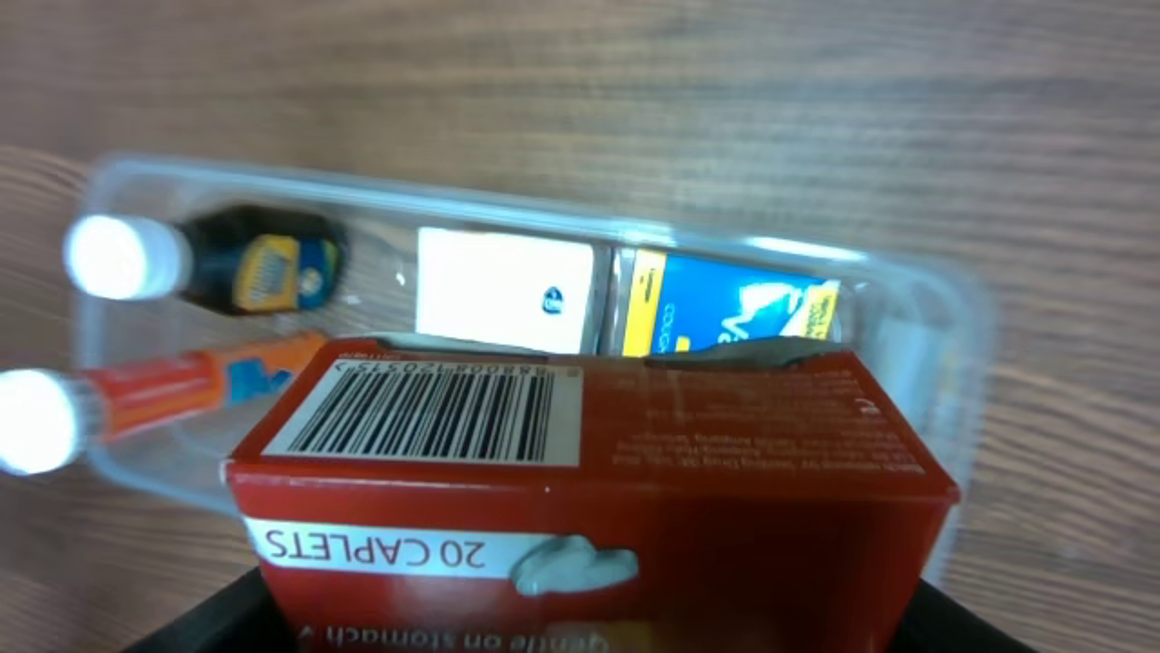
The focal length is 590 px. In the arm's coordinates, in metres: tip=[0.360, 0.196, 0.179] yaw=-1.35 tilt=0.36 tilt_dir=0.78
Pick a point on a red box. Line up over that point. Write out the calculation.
Red box: at (504, 501)
Where the gripper would land: (655, 348)
Gap right in the picture ≈ 0.001 m
Gap up in the picture ≈ 0.023 m (as if seen from straight overhead; perspective puts the point's pixel below the landing spot)
Picture right, in the arm's axes = (cos(yaw), sin(yaw)) = (cos(-1.35), sin(-1.35)) = (0.219, -0.976)
Picture up, in the arm's axes = (-sin(yaw), cos(yaw)) = (0.976, 0.219)
Move = gap right × picture right + gap up × picture up = 0.001 × (0.219, -0.976) + 0.023 × (0.976, 0.219) = (0.023, 0.004) m
Target = tip + move = (0.360, 0.196) + (0.023, 0.004) = (0.383, 0.200) m
Distance to move = √(0.023² + 0.004²) = 0.023 m
Lined up before moving (within 0.02 m)? 0.023 ≥ 0.02, so no
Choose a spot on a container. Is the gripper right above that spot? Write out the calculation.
Container: at (908, 352)
Where the gripper would land: (655, 348)
Gap right in the picture ≈ 0.091 m
Gap up in the picture ≈ 0.011 m
Picture right, in the arm's axes = (cos(yaw), sin(yaw)) = (cos(-1.35), sin(-1.35)) = (0.219, -0.976)
Picture up, in the arm's axes = (-sin(yaw), cos(yaw)) = (0.976, 0.219)
Move = gap right × picture right + gap up × picture up = 0.091 × (0.219, -0.976) + 0.011 × (0.976, 0.219) = (0.031, -0.086) m
Target = tip + move = (0.360, 0.196) + (0.031, -0.086) = (0.391, 0.110) m
Distance to move = √(0.031² + (-0.086)²) = 0.091 m
Lined up (within 0.02 m)? 0.091 ≥ 0.02, so no
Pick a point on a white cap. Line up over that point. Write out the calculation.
White cap: at (127, 253)
Where the gripper would land: (655, 348)
Gap right in the picture ≈ -0.175 m
Gap up in the picture ≈ 0.045 m
Picture right, in the arm's axes = (cos(yaw), sin(yaw)) = (cos(-1.35), sin(-1.35)) = (0.219, -0.976)
Picture up, in the arm's axes = (-sin(yaw), cos(yaw)) = (0.976, 0.219)
Move = gap right × picture right + gap up × picture up = -0.175 × (0.219, -0.976) + 0.045 × (0.976, 0.219) = (0.006, 0.181) m
Target = tip + move = (0.360, 0.196) + (0.006, 0.181) = (0.366, 0.377) m
Distance to move = √(0.006² + 0.181²) = 0.181 m
Lined up before moving (within 0.02 m)? 0.181 ≥ 0.02, so no
